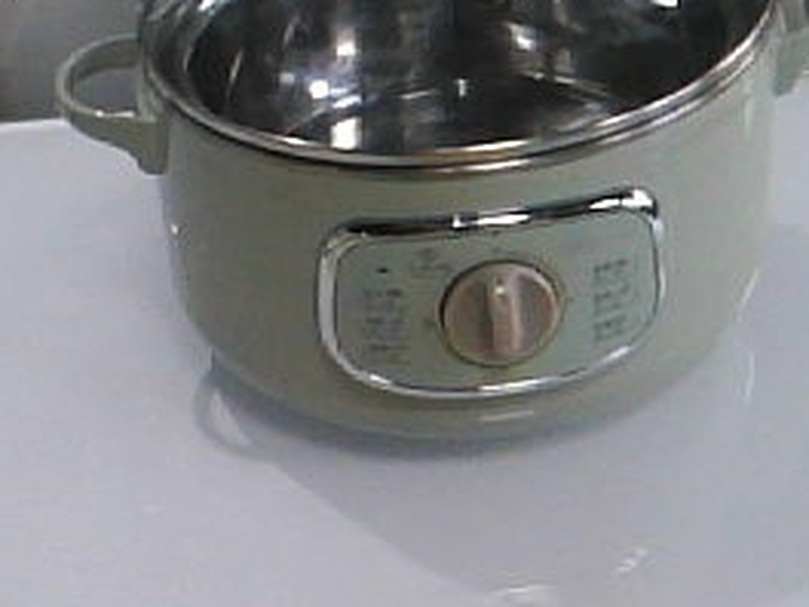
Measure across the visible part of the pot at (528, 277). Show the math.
True size ≈ 25.2 cm
Opposite edges: (145, 6), (754, 256)
Apparent size = √((754 − 145)² + (256 − 6)²) = 658 px
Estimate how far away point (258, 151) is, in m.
0.51
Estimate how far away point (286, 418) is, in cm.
61.9
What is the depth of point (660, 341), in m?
0.55
